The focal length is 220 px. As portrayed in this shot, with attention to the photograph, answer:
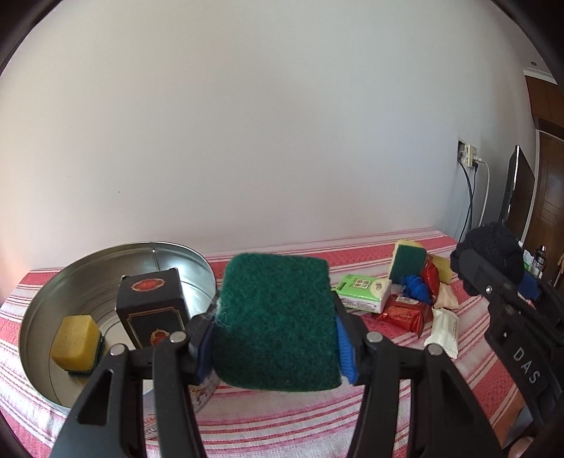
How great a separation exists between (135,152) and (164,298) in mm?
277

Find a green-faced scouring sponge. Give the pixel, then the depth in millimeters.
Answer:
(279, 317), 91 millimeters

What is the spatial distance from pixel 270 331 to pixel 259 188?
1.018 feet

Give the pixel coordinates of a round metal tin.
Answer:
[88,267]

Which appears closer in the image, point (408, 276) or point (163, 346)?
point (163, 346)

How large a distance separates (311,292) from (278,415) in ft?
0.426

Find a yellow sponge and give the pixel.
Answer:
[76,338]

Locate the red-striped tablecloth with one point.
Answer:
(282, 416)

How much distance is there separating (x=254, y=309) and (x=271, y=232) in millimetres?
322

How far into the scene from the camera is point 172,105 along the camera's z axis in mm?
264

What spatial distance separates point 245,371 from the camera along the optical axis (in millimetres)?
77

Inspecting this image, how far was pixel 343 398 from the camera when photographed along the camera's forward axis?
0.493 feet

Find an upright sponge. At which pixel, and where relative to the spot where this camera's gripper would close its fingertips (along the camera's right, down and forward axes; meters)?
[405,264], offset (0.198, 0.003, 0.157)

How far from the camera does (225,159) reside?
329 mm

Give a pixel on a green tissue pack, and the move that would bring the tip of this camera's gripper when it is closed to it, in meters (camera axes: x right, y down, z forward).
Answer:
[363,289], offset (0.109, 0.027, 0.119)

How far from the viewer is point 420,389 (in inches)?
2.02

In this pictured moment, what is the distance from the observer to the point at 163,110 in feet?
0.861

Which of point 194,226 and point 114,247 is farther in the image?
point 194,226

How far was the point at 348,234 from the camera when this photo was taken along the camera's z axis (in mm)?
469

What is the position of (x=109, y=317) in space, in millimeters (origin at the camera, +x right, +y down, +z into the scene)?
(-223, 103, 211)

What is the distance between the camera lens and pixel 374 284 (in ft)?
0.817

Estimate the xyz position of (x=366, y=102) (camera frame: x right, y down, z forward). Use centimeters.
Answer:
(18.1, -27.7, 34.6)

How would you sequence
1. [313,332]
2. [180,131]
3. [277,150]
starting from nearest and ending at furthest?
1. [313,332]
2. [180,131]
3. [277,150]
